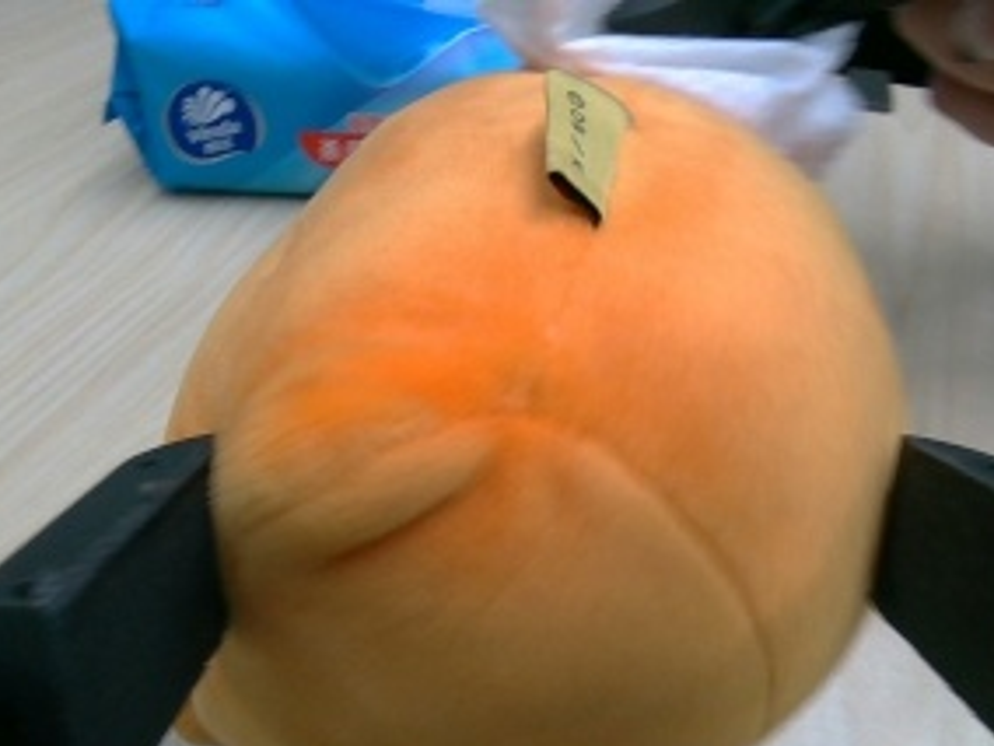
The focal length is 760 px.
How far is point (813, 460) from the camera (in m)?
0.08
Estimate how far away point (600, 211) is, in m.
0.07
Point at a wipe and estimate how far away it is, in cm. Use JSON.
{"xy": [726, 82], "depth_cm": 11.4}
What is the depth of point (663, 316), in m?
0.07
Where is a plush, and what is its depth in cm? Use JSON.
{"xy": [537, 474], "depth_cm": 6.9}
